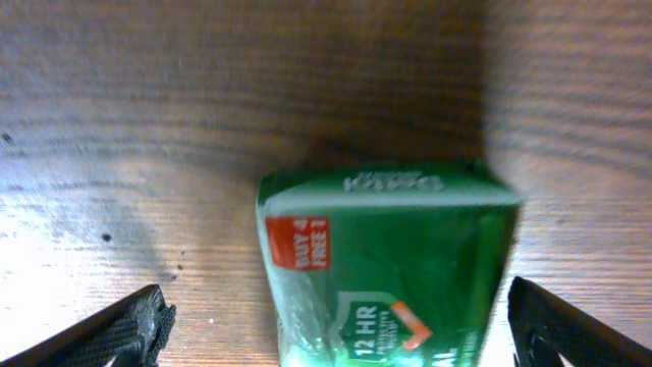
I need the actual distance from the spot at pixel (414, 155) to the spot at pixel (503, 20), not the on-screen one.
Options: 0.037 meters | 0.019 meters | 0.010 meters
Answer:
0.037 meters
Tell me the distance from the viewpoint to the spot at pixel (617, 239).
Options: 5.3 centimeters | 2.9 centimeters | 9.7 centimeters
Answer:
9.7 centimeters
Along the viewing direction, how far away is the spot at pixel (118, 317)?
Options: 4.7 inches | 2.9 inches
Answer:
2.9 inches
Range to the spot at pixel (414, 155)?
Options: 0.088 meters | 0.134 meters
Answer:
0.088 meters
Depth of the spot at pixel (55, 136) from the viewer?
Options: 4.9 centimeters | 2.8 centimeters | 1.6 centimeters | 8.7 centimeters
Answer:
8.7 centimeters
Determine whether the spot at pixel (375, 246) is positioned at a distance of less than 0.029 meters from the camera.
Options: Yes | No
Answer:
No
